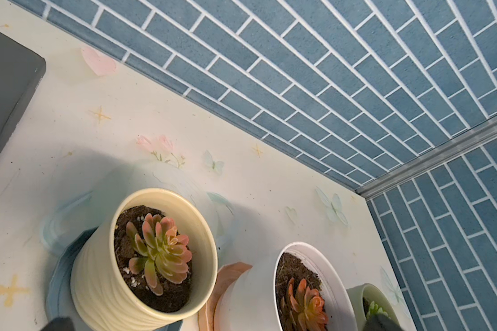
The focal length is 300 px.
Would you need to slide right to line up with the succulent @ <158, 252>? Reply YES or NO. NO
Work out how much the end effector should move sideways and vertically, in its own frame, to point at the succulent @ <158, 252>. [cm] 5 left, 10 down
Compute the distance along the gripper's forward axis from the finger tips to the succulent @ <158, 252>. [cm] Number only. 13
